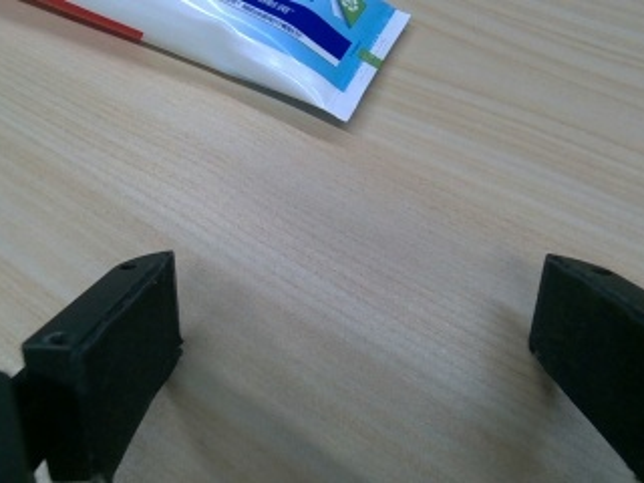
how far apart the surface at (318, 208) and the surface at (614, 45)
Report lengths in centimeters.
about 12.6 centimeters
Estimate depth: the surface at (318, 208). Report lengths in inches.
about 4.8 inches
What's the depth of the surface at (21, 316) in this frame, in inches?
about 4.1 inches
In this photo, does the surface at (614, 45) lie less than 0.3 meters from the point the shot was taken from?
yes
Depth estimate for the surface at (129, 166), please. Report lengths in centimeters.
about 12.7 centimeters
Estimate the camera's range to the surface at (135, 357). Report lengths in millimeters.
about 69 millimeters
